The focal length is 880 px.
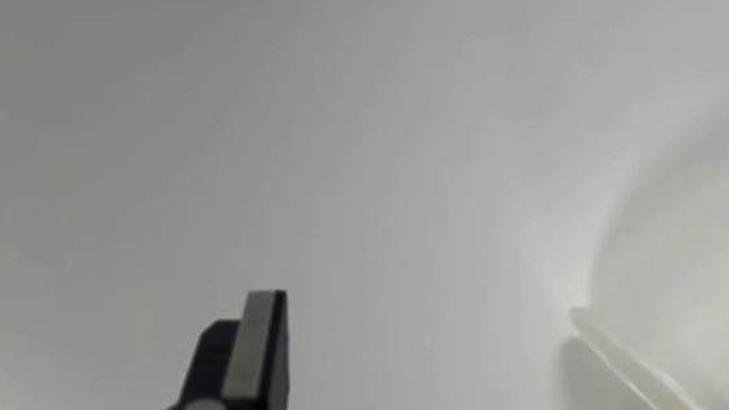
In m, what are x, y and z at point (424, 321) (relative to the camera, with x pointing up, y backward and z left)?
(-0.040, -0.298, -0.020)

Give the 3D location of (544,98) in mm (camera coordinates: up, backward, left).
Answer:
(34, -283, -57)

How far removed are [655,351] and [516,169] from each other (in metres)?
0.079

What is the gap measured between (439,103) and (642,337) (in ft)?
0.315

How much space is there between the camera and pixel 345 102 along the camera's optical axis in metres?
0.281

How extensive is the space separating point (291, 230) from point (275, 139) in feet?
0.100

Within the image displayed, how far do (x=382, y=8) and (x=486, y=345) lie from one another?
0.386 feet

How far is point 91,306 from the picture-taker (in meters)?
0.293

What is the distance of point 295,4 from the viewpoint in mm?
274

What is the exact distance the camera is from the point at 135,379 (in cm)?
29.9

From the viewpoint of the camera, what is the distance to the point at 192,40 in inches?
10.85

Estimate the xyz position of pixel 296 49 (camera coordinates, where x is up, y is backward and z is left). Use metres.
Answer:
(0.049, -0.277, 0.022)

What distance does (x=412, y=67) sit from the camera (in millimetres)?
280

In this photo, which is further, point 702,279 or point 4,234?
point 4,234

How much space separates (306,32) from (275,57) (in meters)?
0.012

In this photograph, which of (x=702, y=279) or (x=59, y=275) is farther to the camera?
(x=59, y=275)

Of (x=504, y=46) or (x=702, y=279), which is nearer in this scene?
(x=702, y=279)

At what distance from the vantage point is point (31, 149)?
11.06 inches

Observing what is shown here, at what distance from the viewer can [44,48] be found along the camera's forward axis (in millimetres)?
274

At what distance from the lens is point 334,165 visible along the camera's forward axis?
0.285m

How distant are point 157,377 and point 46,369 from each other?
3.7 cm
